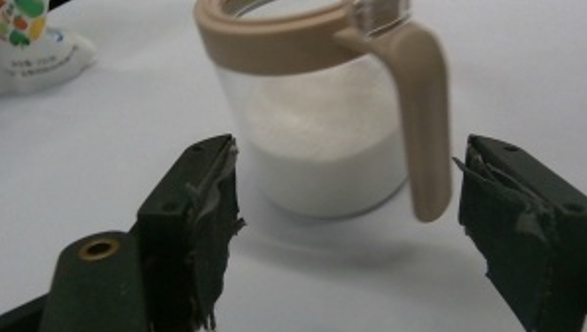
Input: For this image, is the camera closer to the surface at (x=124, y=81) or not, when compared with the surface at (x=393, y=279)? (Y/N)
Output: N
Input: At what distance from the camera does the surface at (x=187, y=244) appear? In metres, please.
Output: around 0.072 m
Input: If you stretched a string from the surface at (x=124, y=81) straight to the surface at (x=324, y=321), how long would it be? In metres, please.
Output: around 0.257 m
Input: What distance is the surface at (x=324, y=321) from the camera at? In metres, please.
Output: around 0.158 m
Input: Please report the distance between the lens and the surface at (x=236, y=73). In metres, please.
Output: around 0.147 m
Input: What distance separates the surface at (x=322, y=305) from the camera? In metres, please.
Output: around 0.162 m
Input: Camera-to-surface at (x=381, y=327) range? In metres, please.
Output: around 0.151 m
